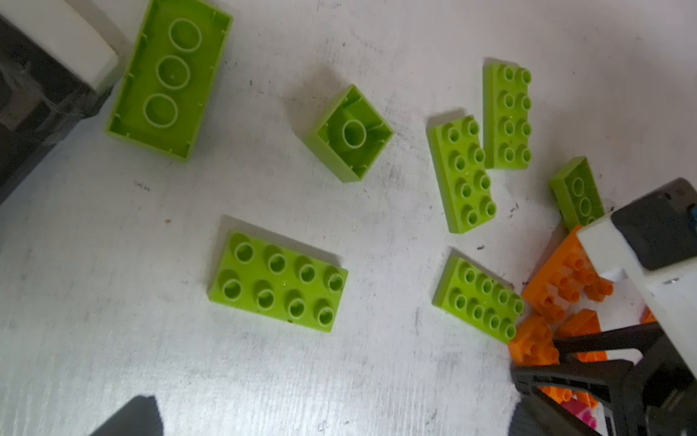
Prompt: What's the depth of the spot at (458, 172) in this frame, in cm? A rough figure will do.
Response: Estimated at 21 cm.

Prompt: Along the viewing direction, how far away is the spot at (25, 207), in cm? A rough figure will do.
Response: It's 13 cm away.

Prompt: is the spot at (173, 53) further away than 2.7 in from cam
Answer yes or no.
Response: Yes.

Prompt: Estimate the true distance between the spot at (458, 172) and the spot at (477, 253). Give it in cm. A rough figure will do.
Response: 6 cm

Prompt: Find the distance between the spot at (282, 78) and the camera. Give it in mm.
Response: About 178 mm.

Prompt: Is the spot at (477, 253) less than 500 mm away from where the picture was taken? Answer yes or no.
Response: Yes.

